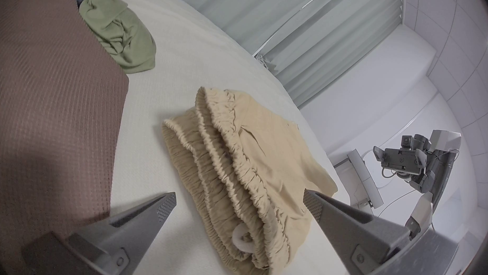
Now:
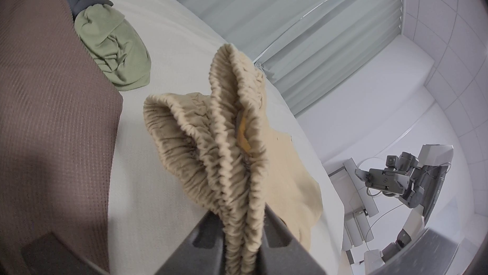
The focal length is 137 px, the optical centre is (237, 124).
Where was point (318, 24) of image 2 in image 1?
[318, 14]
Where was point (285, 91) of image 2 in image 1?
[287, 83]
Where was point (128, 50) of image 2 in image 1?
[134, 34]
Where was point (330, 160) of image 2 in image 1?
[334, 152]
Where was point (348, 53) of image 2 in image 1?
[349, 43]
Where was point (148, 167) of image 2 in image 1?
[155, 146]
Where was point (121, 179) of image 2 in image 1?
[126, 157]
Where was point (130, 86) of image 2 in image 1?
[136, 69]
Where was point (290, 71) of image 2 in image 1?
[292, 63]
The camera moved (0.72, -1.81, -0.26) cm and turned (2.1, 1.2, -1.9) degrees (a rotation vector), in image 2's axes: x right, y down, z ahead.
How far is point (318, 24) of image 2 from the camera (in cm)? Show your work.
Same point in image 1: (318, 14)
Lens distortion: too large to triangulate
Estimated depth ≈ 102.7 cm
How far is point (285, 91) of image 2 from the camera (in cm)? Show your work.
Same point in image 1: (287, 83)
Lens distortion: small
Without the rotation = (287, 83) rotated by (-2.1, -1.2, 1.9) degrees = (285, 90)
Parallax in y = 90 − 91 = -1 px, too small to triangulate
Estimated depth ≈ 176.1 cm
